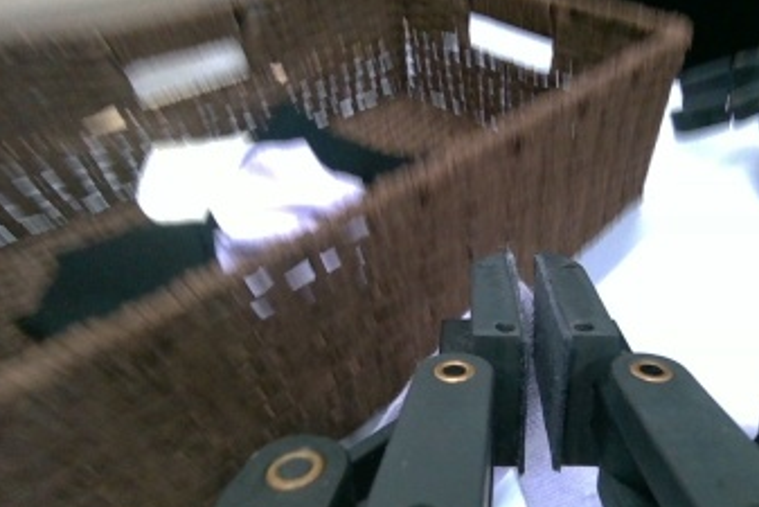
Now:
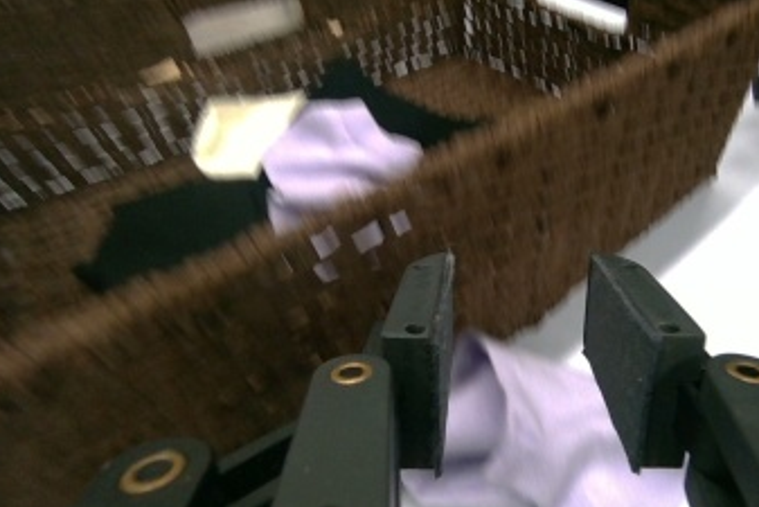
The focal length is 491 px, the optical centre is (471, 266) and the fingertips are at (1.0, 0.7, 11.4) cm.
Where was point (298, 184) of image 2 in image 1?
[244, 224]
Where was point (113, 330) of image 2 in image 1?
[55, 375]
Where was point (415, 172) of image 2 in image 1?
[354, 208]
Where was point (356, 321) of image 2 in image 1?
[295, 353]
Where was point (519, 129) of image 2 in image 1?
[435, 169]
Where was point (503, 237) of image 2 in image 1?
[434, 267]
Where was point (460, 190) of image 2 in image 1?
[385, 227]
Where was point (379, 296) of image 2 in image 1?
[317, 328]
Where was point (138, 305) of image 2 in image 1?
[79, 350]
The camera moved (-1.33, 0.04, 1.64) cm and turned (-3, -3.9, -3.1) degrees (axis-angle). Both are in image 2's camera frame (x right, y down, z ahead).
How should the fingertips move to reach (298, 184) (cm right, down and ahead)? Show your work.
In image 1: (244, 224)
Lens distortion: small
With the camera's turn undone = (244, 224) rotated by (3, 3.9, 3.1) degrees = (285, 188)
Disparity in x = 285 - 298 = -13 px
Pixels from centre = 285 - 471 = -186 px
Depth = (focal length * move right - pixels from centre * move ahead) / disparity = (491 * (-1.33) - (-186) * 1.64) / (-13) = (-653.03 - (-305.04)) / (-13) = -347.99 / (-13) = 26.8 cm
Right of the camera = (x - centre x) * depth / focal length = (298 - 471) * 26.8 / 491 = -9.4 cm
Down from the camera = (y - centre y) * depth / focal length = (184 - 266) * 26.8 / 491 = -4.5 cm
Offset = (right, down, depth) - fingertips = (-9.4, -4.5, 26.8) - (1.0, 0.7, 11.4) = (-10.4, -5.2, 15.4) cm
Between the fingers? no
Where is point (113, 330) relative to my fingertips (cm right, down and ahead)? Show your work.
In image 1: (55, 375)
Lens distortion: small
With the camera's turn undone = (55, 375) rotated by (3, 3.9, 3.1) degrees = (108, 323)
Disparity in y = 323 - 330 = -7 px, too small to triangulate
Depth ≈ 10.1 cm
Right of the camera = (x - centre x) * depth / focal length = (113 - 471) * 10.1 / 491 = -7.4 cm
Down from the camera = (y - centre y) * depth / focal length = (330 - 266) * 10.1 / 491 = 1.3 cm
Offset = (right, down, depth) - fingertips = (-7.4, 1.3, 10.1) - (1.0, 0.7, 11.4) = (-8.4, 0.6, -1.3) cm
Between the fingers? no
